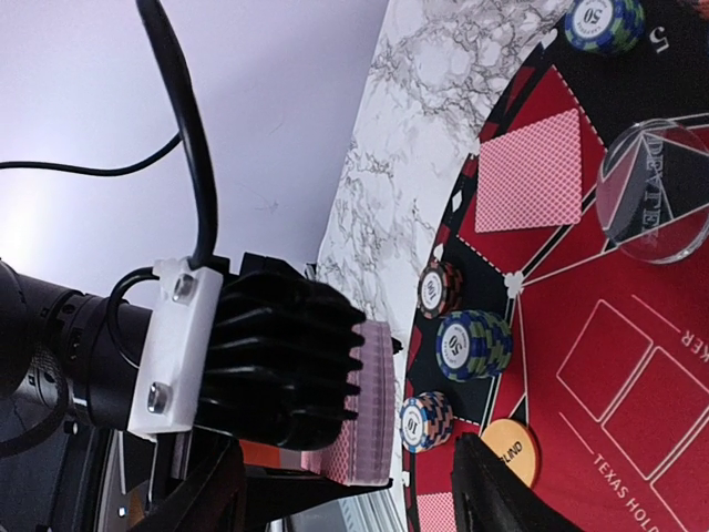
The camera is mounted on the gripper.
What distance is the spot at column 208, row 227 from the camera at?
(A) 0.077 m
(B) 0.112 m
A
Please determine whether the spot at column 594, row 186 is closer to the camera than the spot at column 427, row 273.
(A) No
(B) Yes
B
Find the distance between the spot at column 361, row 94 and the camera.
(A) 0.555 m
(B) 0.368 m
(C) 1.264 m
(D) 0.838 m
A
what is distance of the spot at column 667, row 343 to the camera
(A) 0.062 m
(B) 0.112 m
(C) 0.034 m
B
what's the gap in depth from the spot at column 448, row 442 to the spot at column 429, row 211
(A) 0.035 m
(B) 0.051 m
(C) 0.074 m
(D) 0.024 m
C
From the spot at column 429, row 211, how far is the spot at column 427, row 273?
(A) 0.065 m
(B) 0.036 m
A
